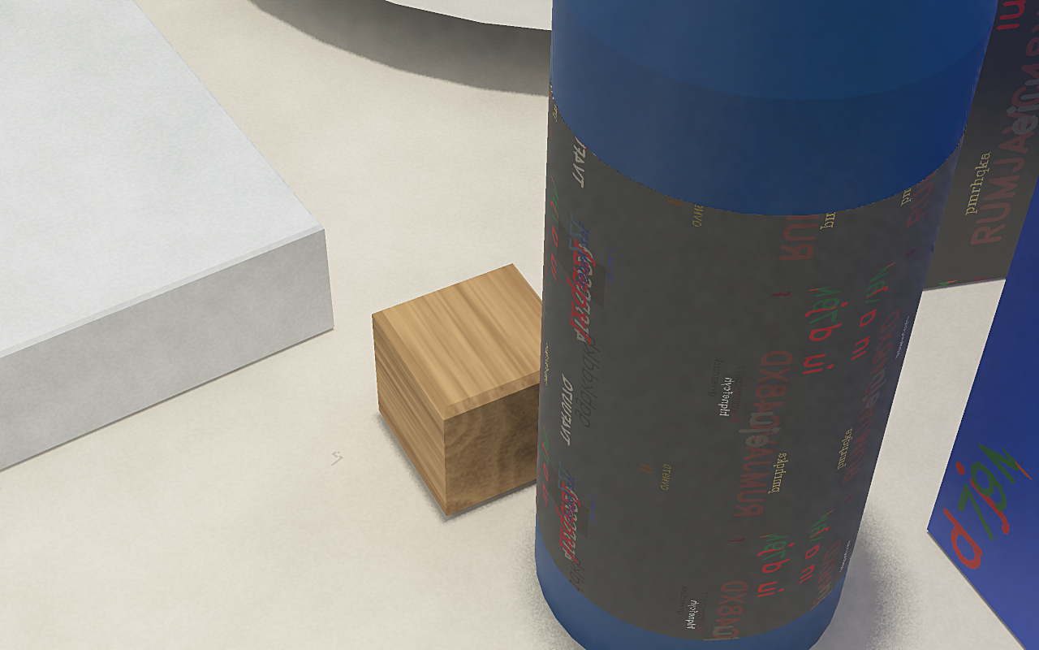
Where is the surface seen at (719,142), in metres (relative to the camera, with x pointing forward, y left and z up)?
(0.189, -0.024, 0.022)

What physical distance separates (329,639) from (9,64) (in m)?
0.154

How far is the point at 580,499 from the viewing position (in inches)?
9.90

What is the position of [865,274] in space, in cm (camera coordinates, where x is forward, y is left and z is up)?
(20.7, -4.5, 0.7)

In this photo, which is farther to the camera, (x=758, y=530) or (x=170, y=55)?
(x=170, y=55)

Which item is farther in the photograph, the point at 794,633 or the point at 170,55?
the point at 170,55

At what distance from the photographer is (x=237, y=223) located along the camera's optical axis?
31.2 cm

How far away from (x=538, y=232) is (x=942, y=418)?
0.097 meters

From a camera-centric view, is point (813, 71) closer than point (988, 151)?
Yes

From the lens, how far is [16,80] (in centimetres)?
34.4

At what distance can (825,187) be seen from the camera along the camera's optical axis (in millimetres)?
193

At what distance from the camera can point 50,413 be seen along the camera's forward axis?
0.302 m

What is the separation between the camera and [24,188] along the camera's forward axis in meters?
0.319

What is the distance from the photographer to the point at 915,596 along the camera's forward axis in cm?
28.7

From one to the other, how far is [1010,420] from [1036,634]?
41mm

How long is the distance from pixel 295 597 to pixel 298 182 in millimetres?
116

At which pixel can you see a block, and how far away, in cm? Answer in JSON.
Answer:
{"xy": [464, 384], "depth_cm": 28.1}

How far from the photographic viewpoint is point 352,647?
0.277 metres
